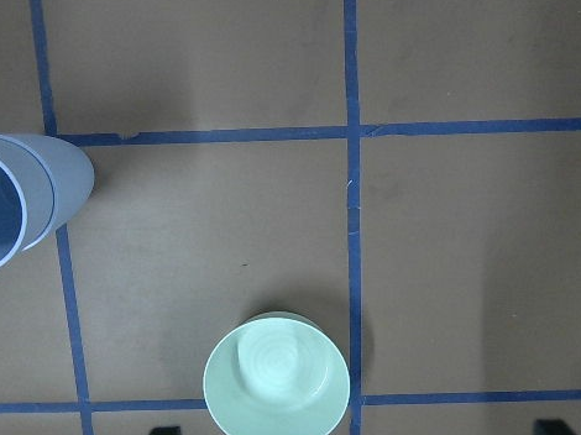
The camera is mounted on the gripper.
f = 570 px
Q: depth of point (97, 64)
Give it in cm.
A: Its depth is about 46.0 cm.
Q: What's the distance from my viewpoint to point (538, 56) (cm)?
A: I'd estimate 44.4 cm.
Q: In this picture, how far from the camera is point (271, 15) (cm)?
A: It's 44.6 cm away.
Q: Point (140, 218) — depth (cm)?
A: 48.5 cm.
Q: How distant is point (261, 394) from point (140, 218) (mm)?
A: Approximately 188 mm.
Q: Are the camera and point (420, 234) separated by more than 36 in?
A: Nope
